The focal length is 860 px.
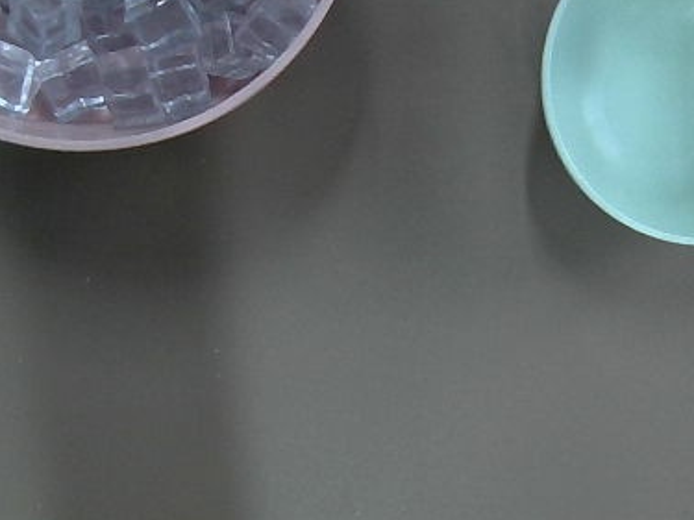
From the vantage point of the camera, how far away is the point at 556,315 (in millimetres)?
395

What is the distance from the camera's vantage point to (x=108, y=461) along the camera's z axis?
39.7cm

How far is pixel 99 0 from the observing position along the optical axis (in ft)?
1.10

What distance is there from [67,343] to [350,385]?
131 millimetres

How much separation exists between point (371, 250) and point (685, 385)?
161 millimetres

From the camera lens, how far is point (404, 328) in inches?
15.57

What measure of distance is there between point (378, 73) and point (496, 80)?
0.05 meters

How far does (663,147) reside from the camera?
38.7cm

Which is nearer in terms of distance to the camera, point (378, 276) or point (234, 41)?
point (234, 41)

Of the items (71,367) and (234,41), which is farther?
(71,367)

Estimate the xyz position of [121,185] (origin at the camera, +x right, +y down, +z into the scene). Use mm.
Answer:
(-103, -34, 397)

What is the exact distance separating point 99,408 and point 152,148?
0.399 feet

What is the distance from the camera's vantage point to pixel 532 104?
1.294ft

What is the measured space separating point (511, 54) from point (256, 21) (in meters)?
0.13

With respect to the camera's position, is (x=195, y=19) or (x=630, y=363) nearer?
(x=195, y=19)

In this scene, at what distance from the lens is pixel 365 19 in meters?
0.40

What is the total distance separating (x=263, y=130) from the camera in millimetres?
396

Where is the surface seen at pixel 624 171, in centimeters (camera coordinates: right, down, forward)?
(12.5, -4.0, 38.4)

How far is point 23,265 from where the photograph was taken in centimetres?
39.7

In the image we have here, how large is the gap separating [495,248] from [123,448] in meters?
0.20

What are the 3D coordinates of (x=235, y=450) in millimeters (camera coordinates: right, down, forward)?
(-52, 89, 397)
